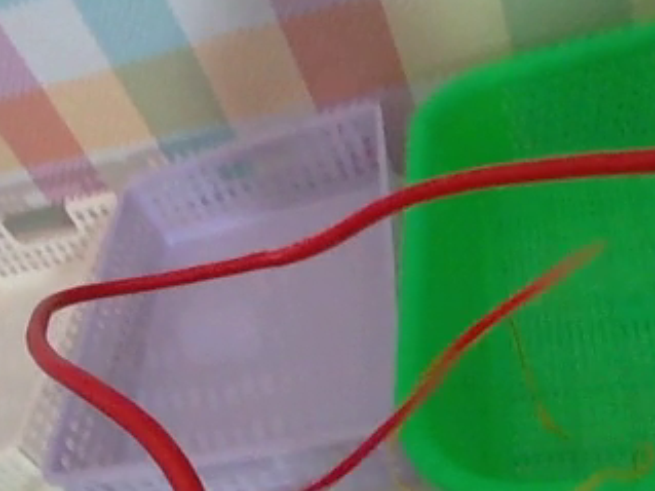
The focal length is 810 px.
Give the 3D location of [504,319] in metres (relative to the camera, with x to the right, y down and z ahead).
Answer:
(0.122, 0.053, 0.591)

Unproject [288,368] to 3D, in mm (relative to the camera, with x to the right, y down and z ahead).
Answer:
(-31, 97, 632)

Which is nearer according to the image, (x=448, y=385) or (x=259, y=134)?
(x=448, y=385)

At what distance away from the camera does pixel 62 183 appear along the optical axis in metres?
0.880

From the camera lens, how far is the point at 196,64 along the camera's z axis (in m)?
0.740

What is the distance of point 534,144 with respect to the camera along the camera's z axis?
2.224 ft

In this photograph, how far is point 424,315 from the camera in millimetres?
505

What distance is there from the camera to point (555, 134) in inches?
26.43

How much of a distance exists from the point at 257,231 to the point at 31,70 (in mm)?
276

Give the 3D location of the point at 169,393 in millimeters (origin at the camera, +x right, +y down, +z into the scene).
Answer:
(-131, 123, 656)

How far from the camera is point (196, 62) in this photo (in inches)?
29.06

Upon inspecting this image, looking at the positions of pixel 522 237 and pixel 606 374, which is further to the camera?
pixel 522 237

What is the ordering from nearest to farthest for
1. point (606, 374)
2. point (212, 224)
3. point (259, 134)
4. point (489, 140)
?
point (606, 374)
point (489, 140)
point (259, 134)
point (212, 224)

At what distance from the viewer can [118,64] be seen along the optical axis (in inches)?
29.63

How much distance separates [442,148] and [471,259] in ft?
0.292

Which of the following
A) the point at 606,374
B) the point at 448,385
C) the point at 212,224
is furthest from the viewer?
the point at 212,224

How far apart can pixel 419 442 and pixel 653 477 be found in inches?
4.41

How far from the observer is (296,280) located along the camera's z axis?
2.296 feet

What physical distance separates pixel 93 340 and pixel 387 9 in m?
0.357

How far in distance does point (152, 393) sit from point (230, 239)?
0.587ft

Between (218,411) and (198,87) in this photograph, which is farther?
(198,87)

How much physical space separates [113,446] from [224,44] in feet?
1.186

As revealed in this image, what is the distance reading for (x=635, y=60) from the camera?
630 millimetres
